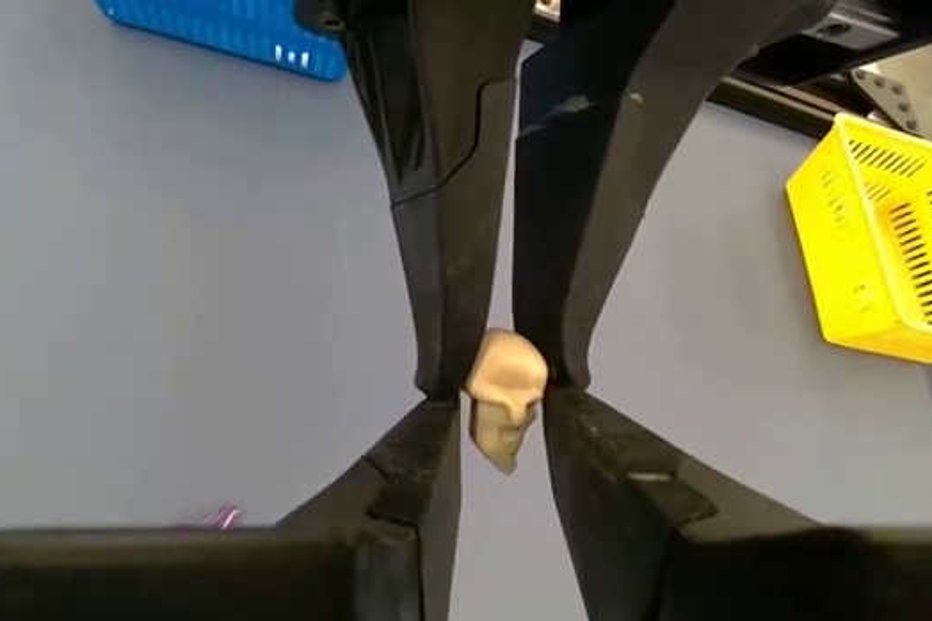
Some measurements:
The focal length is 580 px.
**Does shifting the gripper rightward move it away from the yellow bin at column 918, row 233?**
no

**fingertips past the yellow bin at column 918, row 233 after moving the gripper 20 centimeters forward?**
no

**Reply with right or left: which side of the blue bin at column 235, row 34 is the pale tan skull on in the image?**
right

